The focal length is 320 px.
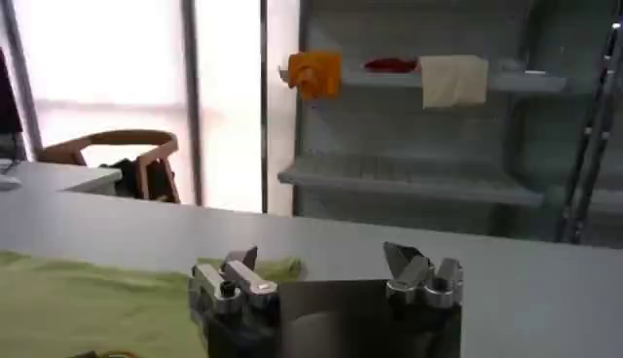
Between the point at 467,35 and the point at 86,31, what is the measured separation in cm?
211.4

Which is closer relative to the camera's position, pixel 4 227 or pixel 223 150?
pixel 4 227

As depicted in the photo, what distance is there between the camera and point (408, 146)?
145.2 cm

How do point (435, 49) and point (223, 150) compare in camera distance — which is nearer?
point (435, 49)

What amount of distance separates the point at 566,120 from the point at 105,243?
1.496 metres

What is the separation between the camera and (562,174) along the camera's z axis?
4.017ft

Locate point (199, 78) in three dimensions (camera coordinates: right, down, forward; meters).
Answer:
(-0.658, -0.605, 1.819)

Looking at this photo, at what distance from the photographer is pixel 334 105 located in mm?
1468

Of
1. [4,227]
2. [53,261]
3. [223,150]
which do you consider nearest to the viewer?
[53,261]

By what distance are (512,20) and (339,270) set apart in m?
1.343

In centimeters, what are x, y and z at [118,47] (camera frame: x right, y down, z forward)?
(-116.9, -81.8, 189.4)

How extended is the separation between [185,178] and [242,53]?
838 mm

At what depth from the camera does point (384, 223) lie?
60.49 inches

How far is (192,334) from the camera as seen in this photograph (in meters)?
0.337

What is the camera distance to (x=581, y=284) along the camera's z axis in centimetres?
45.0

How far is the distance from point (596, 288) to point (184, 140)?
1961mm

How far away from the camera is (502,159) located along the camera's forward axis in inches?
54.15

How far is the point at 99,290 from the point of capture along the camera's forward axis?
40.2cm

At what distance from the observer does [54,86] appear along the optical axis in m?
2.068

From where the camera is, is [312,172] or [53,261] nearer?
[53,261]

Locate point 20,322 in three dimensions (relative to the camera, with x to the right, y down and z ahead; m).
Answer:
(-0.318, 0.148, 0.346)

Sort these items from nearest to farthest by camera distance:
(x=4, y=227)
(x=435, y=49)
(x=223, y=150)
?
(x=4, y=227) < (x=435, y=49) < (x=223, y=150)

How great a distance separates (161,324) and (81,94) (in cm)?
227.0
